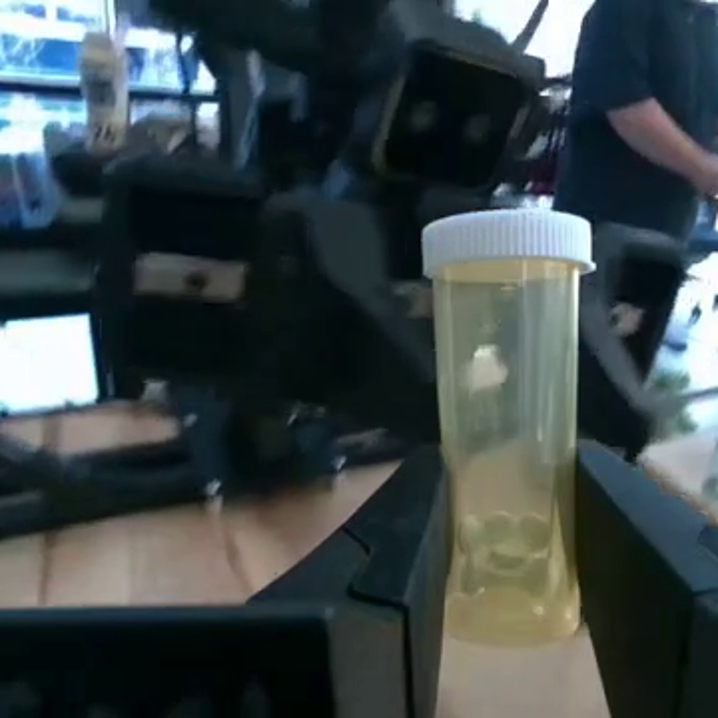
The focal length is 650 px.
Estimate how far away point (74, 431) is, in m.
0.589
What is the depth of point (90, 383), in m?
0.661
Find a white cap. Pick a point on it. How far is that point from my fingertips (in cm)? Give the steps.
Where the fingertips would meet: at (513, 469), depth ≈ 10.9 cm
White cap: at (501, 232), depth ≈ 9.5 cm
Ahead = object depth - fingertip depth = 9.5 - 10.9 = -1.4 cm
Right of the fingertips ≈ -0.3 cm
Down from the fingertips ≈ -3.7 cm
Total distance = sqrt(ahead^2 + right^2 + down^2) = sqrt((-1.4)^2 + (-0.3)^2 + (-3.7)^2) = 4.0 cm
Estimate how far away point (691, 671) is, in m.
0.061
